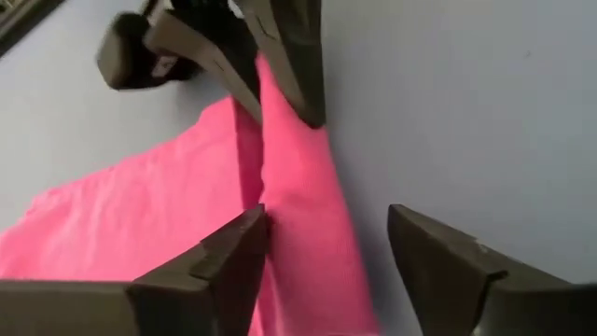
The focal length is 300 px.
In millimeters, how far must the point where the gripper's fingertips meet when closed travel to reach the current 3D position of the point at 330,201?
17

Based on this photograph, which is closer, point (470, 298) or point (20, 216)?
point (470, 298)

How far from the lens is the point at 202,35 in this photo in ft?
0.48

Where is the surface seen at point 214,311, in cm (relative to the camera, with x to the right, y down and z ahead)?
(-1.7, 2.7, 5.9)

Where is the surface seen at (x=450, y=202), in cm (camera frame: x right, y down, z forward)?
(5.6, 1.1, 11.3)

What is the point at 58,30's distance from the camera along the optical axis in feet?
1.30

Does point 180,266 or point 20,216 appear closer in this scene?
point 180,266

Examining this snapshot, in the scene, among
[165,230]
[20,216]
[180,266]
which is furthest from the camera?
[20,216]

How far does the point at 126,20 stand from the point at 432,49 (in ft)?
0.55

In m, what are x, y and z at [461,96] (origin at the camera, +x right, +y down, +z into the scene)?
(0.067, -0.032, 0.126)

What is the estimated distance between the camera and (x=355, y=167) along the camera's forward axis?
135mm

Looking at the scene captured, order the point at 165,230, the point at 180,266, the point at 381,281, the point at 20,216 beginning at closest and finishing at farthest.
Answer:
1. the point at 180,266
2. the point at 381,281
3. the point at 165,230
4. the point at 20,216

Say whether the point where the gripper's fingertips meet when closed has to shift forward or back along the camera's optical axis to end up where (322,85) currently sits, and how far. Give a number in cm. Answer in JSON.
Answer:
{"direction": "forward", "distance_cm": 2.9}

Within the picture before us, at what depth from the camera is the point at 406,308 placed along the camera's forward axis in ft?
0.35

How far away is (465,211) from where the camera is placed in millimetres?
109

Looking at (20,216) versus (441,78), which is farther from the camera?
(20,216)

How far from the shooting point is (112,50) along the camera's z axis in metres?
0.17

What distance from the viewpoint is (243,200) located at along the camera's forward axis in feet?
0.49

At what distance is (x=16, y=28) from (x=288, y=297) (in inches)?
23.99

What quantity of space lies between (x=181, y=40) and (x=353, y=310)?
150 millimetres

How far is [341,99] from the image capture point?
6.04 inches

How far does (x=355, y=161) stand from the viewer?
0.449 feet

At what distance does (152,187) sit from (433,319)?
0.542 feet

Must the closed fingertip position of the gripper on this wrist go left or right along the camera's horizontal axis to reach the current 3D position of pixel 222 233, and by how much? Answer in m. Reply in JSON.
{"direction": "left", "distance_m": 0.031}

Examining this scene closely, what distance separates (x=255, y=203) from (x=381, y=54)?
9.9 centimetres

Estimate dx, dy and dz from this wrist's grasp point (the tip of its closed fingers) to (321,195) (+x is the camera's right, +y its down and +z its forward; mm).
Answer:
(-2, -9, 16)
